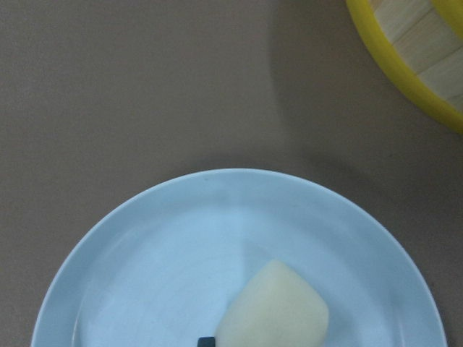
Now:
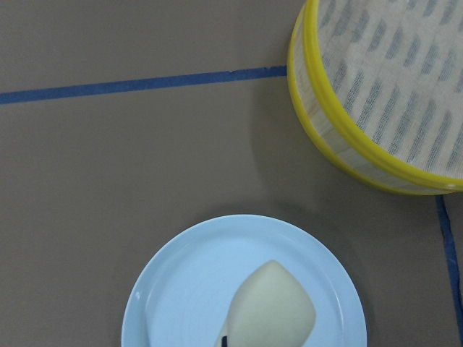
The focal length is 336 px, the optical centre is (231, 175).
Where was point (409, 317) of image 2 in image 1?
out of view
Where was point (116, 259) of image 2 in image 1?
[38, 231]
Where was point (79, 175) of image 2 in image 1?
out of view
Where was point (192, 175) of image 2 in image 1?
[169, 102]
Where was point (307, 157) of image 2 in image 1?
[362, 83]
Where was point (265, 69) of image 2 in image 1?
out of view
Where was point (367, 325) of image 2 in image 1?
out of view
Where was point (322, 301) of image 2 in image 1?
[372, 322]
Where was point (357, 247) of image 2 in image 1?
[435, 237]
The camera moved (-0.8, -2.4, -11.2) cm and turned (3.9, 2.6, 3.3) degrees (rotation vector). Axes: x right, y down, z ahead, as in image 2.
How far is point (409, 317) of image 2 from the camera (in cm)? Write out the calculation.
In image 1: out of view, so can't triangulate
Depth by eye ≈ 27.6 cm
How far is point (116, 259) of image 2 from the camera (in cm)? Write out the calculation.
In image 1: (38, 231)
Lens distortion: small
Without the rotation = (38, 231) rotated by (-3.9, -2.6, -3.3) degrees = (18, 269)
Parallax in x = 18 − 116 = -98 px
Pixels from centre = 18 − 231 = -213 px
Depth = (focal length × move right − pixels from centre × move ahead) / parallax = (336 × (-0.8) − (-213) × (-11.2)) / (-98) = (-268.8 − 2385.6) / (-98) = -2654.4 / (-98) = 27.1 cm
